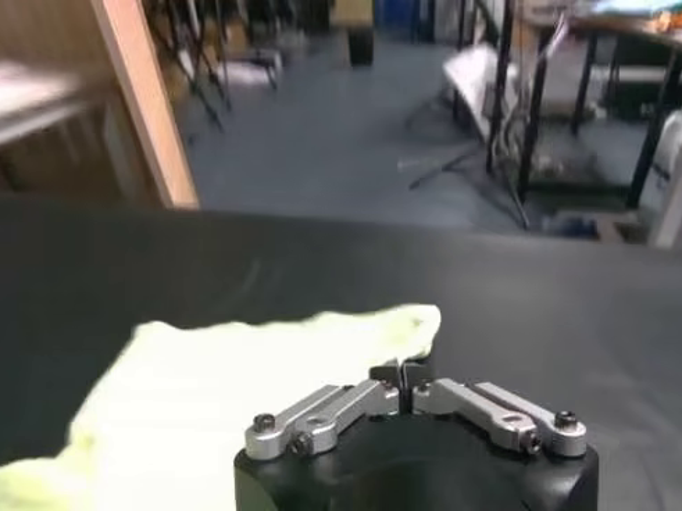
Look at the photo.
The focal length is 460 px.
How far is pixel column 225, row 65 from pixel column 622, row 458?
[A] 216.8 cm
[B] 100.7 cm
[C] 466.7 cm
C
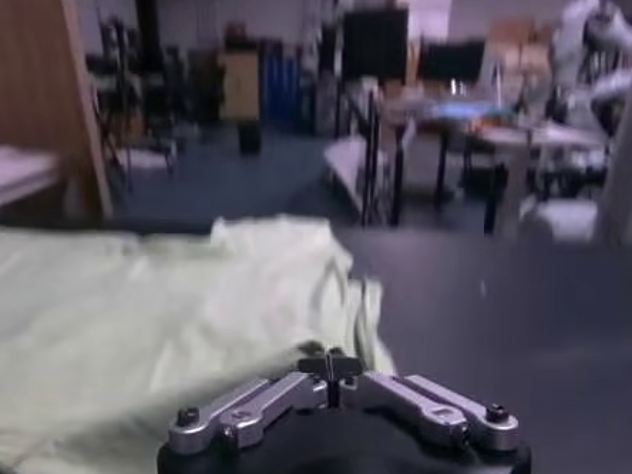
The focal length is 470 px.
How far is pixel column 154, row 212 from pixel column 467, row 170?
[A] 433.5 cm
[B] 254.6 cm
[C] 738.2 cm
B
